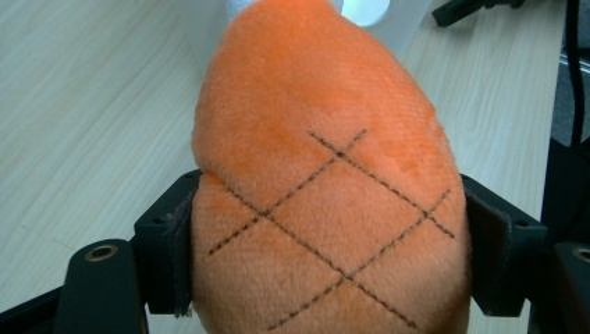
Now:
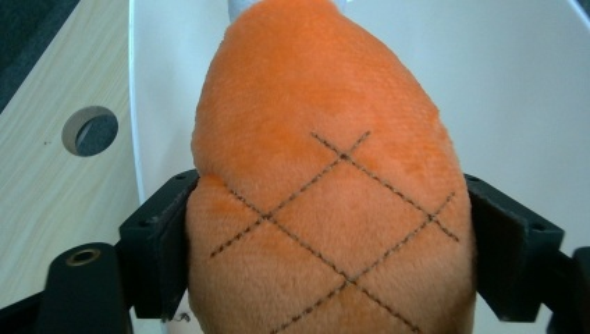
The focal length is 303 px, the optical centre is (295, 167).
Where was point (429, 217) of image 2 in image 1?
moved
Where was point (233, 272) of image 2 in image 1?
moved
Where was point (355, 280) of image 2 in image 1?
moved
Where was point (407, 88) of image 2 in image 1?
moved
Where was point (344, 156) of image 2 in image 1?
moved
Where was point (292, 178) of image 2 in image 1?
moved
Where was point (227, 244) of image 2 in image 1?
moved
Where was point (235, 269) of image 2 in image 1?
moved
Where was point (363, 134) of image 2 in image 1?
moved
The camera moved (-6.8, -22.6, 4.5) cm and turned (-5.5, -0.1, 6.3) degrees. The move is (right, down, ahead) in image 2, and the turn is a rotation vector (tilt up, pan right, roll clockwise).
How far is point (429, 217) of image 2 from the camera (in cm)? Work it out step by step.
Match in image 1: it moved, so can't triangulate
Estimated depth ~ 6.6 cm
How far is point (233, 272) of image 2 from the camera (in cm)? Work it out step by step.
Match in image 1: it moved, so can't triangulate
Estimated depth ~ 6.5 cm
